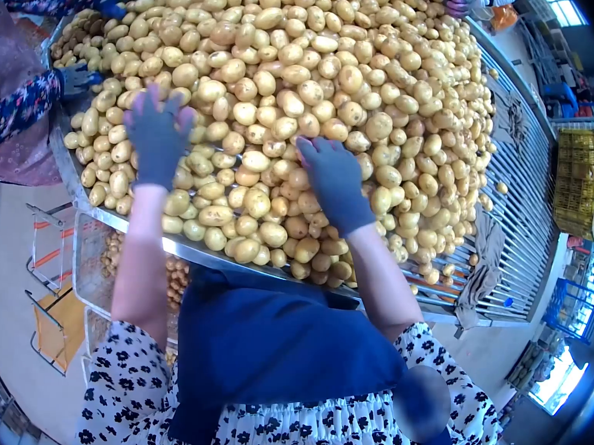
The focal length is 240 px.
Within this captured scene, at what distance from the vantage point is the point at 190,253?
397mm

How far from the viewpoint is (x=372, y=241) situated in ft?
1.043

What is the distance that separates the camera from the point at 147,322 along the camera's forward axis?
246mm

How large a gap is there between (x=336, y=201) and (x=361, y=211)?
0.125ft

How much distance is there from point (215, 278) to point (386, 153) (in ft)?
1.158

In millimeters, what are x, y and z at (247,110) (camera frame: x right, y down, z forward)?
(-79, -185, 354)

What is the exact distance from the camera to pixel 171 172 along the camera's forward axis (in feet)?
0.929

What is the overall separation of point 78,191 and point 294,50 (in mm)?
492

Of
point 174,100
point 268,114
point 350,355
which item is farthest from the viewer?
point 268,114

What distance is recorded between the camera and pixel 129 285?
0.241 meters

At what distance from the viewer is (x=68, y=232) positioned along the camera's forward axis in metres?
0.517

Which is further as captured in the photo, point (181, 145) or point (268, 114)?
point (268, 114)

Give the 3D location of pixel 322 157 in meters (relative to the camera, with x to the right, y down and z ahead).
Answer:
(0.037, -0.092, 0.326)

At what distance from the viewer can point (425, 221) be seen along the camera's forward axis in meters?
0.495

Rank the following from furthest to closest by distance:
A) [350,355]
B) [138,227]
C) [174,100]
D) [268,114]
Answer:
[268,114] → [174,100] → [138,227] → [350,355]

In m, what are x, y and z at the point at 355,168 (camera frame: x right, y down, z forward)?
(0.086, -0.079, 0.335)

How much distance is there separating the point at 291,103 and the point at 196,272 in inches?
13.17

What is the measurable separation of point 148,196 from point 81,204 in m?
0.262

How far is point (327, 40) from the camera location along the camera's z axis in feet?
1.055

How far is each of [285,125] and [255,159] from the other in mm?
76

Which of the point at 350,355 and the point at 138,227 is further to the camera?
the point at 138,227

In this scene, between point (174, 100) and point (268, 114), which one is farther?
point (268, 114)

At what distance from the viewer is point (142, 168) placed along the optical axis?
10.30 inches
